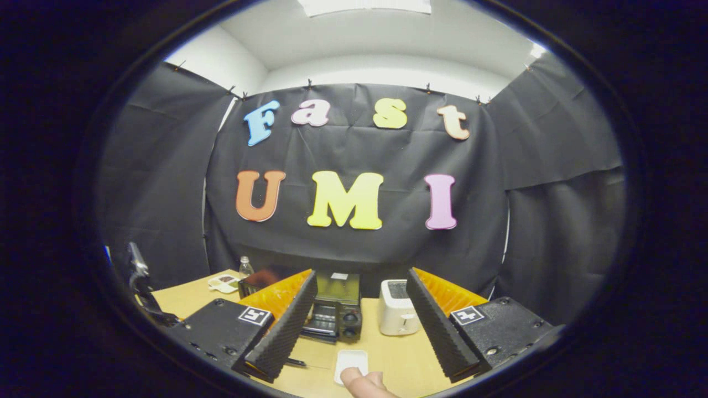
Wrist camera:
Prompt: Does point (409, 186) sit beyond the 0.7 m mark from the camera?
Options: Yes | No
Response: Yes

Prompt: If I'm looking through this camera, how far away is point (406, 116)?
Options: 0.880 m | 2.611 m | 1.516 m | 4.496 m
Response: 0.880 m

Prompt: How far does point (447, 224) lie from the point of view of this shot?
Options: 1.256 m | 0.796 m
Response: 0.796 m

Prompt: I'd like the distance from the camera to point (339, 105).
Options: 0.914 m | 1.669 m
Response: 0.914 m

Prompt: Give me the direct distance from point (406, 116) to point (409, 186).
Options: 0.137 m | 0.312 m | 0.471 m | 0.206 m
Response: 0.471 m

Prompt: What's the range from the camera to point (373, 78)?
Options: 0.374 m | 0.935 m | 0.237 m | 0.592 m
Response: 0.935 m

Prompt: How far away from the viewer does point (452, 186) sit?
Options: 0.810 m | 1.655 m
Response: 0.810 m

